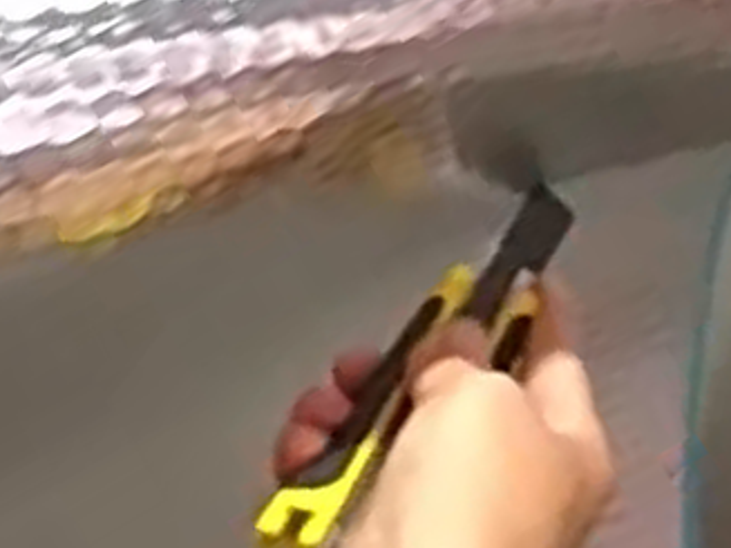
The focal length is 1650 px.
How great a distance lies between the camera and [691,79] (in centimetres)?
51.2

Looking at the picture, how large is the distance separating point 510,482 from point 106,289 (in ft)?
0.381

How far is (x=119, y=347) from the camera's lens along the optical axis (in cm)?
43.2

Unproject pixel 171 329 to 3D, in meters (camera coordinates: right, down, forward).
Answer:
(-0.052, 0.015, 0.438)

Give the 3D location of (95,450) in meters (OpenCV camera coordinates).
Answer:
(-0.070, 0.046, 0.427)

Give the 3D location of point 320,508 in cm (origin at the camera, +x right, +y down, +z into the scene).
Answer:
(-1.2, 6.0, 42.8)

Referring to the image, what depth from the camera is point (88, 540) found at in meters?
0.425

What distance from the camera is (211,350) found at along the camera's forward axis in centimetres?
44.1

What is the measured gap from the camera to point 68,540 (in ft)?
1.392

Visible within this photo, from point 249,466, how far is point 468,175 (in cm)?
12.7

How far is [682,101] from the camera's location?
1.745 ft

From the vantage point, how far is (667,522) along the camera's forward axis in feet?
2.250

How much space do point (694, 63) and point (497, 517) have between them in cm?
17.1

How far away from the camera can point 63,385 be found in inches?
16.82

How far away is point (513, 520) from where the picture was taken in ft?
1.295

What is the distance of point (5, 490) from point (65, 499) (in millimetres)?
16
